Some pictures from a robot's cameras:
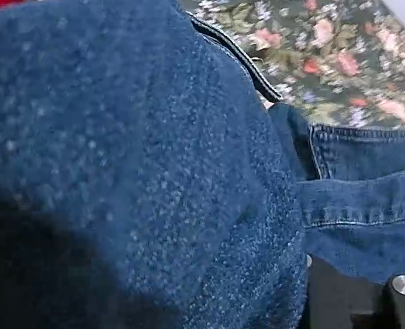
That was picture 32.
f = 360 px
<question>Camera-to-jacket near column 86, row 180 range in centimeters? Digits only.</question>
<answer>4.3</answer>
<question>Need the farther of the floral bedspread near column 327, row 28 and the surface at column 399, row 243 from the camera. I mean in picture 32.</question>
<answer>floral bedspread near column 327, row 28</answer>
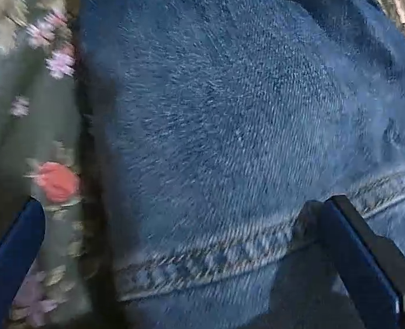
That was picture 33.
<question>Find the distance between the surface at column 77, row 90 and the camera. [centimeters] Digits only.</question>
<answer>16.2</answer>
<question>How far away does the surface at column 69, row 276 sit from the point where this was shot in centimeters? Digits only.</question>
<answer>14.7</answer>
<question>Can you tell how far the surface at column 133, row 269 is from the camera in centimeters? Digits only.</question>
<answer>11.4</answer>
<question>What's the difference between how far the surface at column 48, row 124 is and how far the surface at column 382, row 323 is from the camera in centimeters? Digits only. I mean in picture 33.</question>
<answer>7.7</answer>
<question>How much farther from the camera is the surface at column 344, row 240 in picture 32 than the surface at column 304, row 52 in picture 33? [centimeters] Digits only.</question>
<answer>12.8</answer>
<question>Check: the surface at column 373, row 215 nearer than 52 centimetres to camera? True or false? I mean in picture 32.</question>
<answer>True.</answer>
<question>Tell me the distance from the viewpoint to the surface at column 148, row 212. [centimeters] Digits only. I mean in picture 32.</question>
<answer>4.9</answer>
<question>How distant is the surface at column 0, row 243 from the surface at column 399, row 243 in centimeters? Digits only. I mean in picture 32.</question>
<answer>29.5</answer>
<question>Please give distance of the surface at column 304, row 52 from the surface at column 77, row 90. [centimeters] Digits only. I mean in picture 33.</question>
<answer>10.5</answer>
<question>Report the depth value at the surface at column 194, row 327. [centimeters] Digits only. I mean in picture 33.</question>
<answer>10.7</answer>
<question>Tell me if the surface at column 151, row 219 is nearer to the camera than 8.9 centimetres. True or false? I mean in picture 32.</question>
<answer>True.</answer>
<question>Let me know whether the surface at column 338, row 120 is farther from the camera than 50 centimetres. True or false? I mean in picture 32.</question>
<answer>False.</answer>
